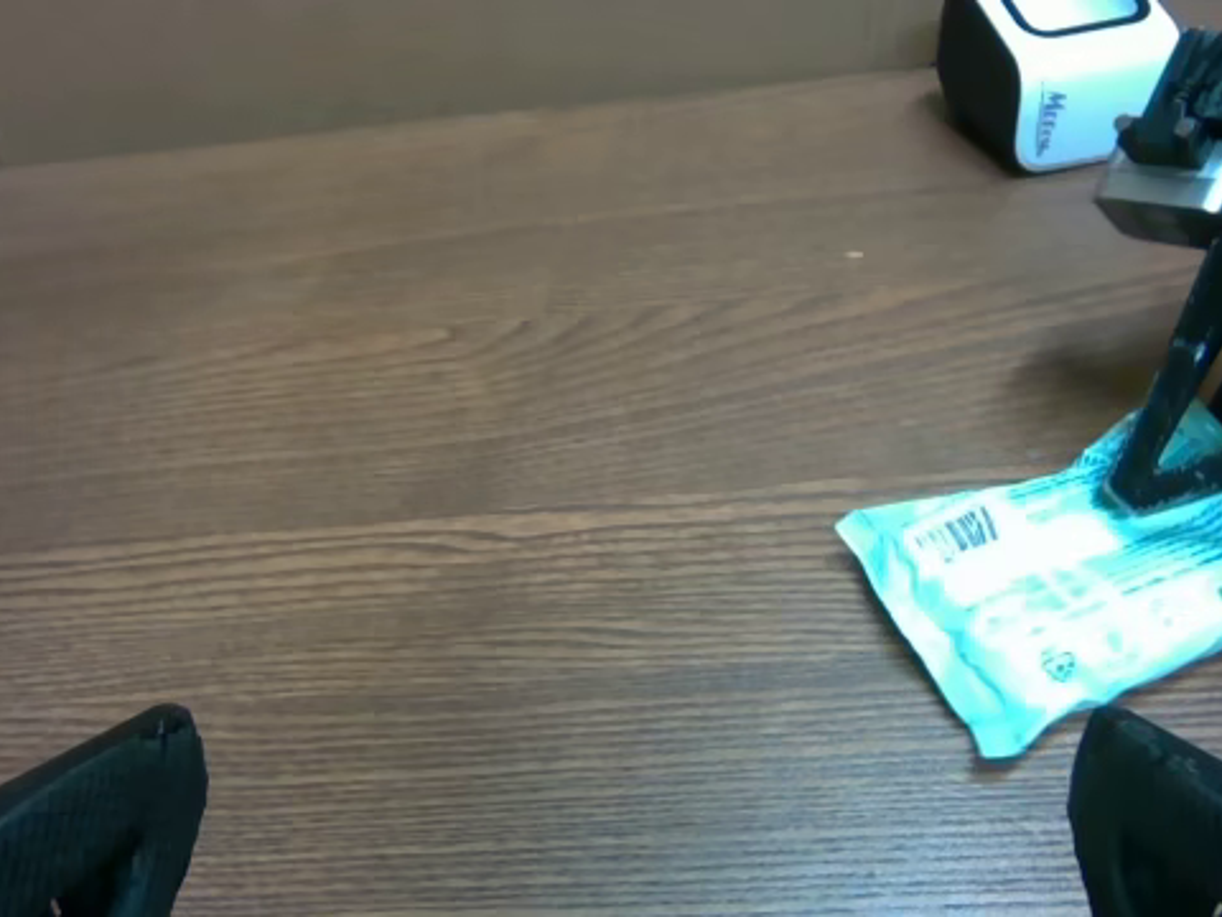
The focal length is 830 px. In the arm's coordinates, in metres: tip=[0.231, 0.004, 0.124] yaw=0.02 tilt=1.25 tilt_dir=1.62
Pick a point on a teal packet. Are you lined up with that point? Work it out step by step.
Teal packet: at (1057, 597)
Where the gripper would land if lowered vertically: below the picture
Error right in the picture ≈ 0.120 m
Error up in the picture ≈ 0.104 m
Picture right, in the arm's axes = (cos(yaw), sin(yaw)) = (cos(0.02), sin(0.02)) = (1.000, 0.020)
Picture up, in the arm's axes = (-sin(yaw), cos(yaw)) = (-0.020, 1.000)
Move = error right * picture right + error up * picture up = 0.120 * (1.000, 0.020) + 0.104 * (-0.020, 1.000) = (0.118, 0.106) m
Goal = tip + move = (0.231, 0.004) + (0.118, 0.106) = (0.349, 0.110) m
Length of the move = sqrt(0.118^2 + 0.106^2) = 0.159 m
Lined up (within 0.02 m)? 0.159 >= 0.02, so no
